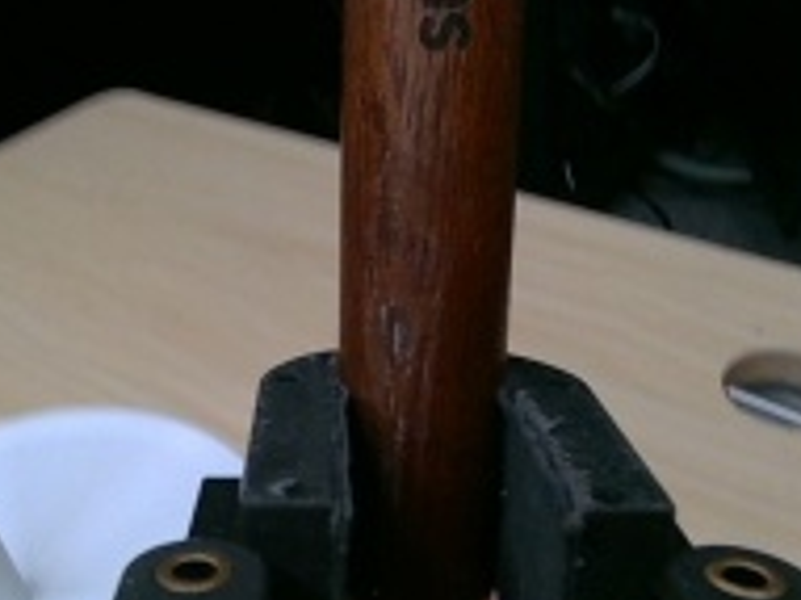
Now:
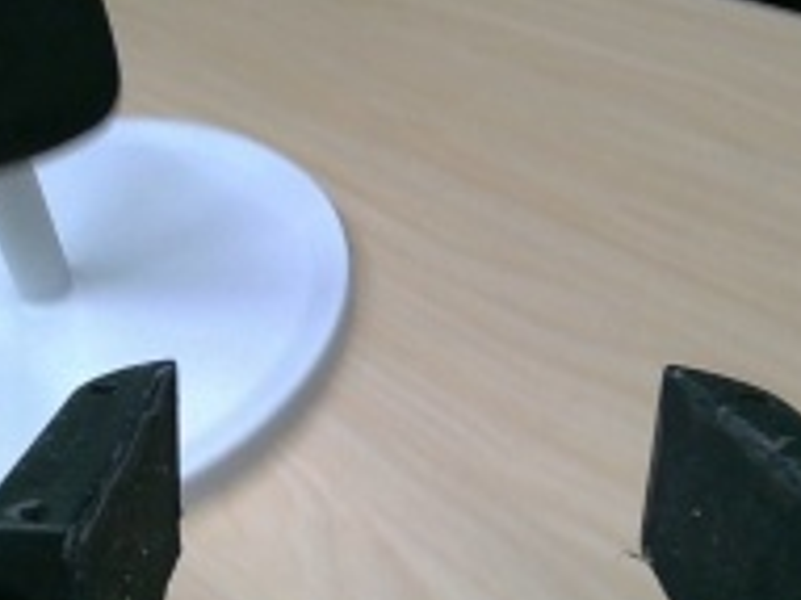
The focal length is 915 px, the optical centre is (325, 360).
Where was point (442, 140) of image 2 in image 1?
hidden
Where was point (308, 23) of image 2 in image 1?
[244, 280]
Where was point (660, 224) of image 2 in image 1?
hidden
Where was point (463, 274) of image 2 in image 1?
hidden
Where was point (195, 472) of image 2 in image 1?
out of view
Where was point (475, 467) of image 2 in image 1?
out of view
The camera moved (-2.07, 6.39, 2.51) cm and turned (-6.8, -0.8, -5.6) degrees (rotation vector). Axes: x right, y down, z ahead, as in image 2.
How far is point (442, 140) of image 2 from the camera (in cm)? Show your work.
Same point in image 1: hidden, so can't triangulate
Depth ≈ 36.9 cm
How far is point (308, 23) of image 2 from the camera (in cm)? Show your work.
Same point in image 1: (244, 280)
Lens distortion: small
Corrected for the turn = (244, 280) rotated by (6.8, 0.8, 5.6) degrees = (269, 162)
Parallax in y = 162 - 23 = 139 px
Pixels from centre = 162 - 360 = -198 px
Depth = (focal length * move down - pixels from centre * move ahead) / parallax = (915 * 6.39 - (-198) * 2.51) / 139 = (5846.85 - (-496.98)) / 139 = 6343.83 / 139 = 45.6 cm
